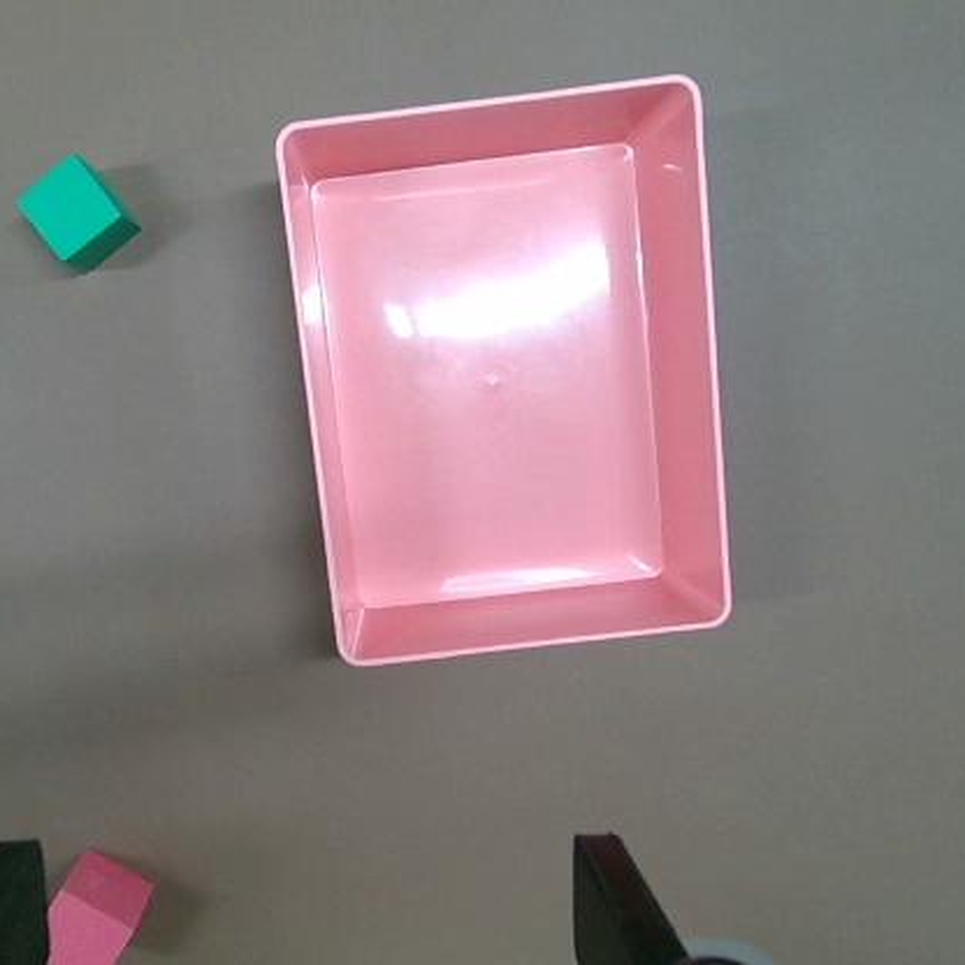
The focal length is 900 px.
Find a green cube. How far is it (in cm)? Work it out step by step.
Location: (75, 212)
Edge pixels: (45, 241), (109, 188)
Apparent span = sqrt((109 - 45)^2 + (241 - 188)^2) = 83 px
True span ≈ 5.3 cm
Depth = focal length * true span / apparent span = 900 * 5.3 / 83 = 57.5 cm
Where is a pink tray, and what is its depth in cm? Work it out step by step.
Location: (690, 356)
Edge pixels: (485, 104), (550, 643)
Apparent span = sqrt((550 - 485)^2 + (643 - 104)^2) = 543 px
True span ≈ 32.5 cm
Depth = focal length * true span / apparent span = 900 * 32.5 / 543 = 53.9 cm
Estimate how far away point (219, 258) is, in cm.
61.3
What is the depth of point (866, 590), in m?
0.641
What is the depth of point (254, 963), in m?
0.700
